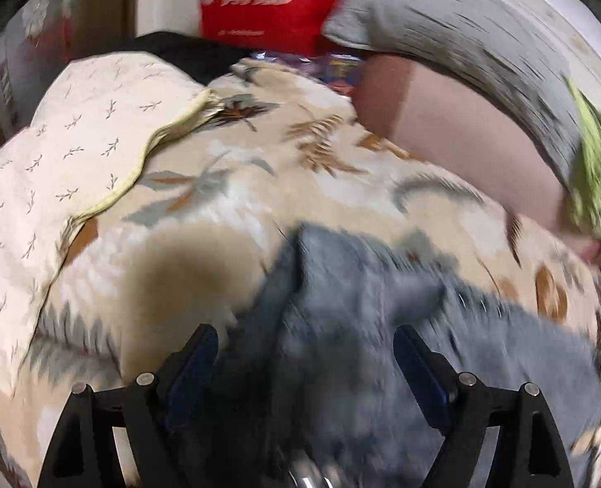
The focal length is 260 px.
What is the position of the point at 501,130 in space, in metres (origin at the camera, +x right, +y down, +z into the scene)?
(0.379, -0.224, 0.333)

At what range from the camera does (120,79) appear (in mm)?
212

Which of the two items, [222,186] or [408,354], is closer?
[408,354]

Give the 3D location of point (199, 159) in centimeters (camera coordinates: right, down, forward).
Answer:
(-11.0, -9.4, 25.2)

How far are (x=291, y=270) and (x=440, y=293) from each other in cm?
12.3

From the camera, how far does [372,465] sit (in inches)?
3.86

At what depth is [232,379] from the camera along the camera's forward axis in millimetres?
122

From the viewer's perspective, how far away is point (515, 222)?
0.327 metres

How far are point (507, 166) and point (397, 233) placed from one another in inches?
14.38

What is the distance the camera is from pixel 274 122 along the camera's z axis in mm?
314

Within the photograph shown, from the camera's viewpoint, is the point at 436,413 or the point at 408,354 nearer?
the point at 436,413

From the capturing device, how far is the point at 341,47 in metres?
0.361

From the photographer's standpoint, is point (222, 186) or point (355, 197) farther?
point (355, 197)

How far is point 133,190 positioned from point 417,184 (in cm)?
33.7

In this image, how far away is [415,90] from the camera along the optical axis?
1.192ft

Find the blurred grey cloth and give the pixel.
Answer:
(367, 305)

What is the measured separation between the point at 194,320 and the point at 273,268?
6.6 centimetres

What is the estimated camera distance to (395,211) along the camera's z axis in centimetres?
26.1
